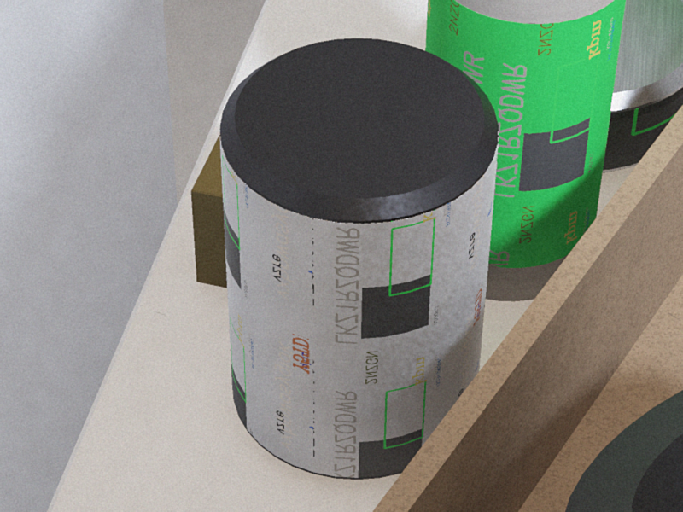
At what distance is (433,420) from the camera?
0.548m

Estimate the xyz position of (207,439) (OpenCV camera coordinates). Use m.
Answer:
(-0.040, 0.055, 0.570)

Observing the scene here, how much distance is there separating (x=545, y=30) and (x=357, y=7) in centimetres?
19.6

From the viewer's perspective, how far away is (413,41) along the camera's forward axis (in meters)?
0.710

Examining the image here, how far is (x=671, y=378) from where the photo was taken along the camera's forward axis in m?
0.585

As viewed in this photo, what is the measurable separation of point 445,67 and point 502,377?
0.090 metres

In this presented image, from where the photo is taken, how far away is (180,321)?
0.606 meters

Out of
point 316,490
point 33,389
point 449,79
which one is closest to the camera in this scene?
point 449,79

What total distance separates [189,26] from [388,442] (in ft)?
4.139

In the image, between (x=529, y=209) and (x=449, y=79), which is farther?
(x=529, y=209)

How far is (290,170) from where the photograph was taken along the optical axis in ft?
1.613

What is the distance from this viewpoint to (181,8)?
70.38 inches

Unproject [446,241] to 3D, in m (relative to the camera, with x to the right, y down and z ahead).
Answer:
(0.027, -0.004, 0.499)

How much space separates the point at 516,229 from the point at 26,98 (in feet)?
1.841

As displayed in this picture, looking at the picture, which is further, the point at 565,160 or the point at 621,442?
the point at 565,160

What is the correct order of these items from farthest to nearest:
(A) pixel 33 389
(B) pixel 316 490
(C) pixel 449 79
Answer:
1. (A) pixel 33 389
2. (B) pixel 316 490
3. (C) pixel 449 79

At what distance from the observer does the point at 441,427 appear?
476mm

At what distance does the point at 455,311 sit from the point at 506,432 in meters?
0.038

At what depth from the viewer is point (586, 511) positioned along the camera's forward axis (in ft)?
1.486

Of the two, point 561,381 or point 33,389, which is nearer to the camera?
point 561,381

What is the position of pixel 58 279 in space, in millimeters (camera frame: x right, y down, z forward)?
(-178, 15, 1211)

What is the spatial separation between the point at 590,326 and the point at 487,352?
0.204ft

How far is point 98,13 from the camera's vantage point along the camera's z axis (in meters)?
1.204
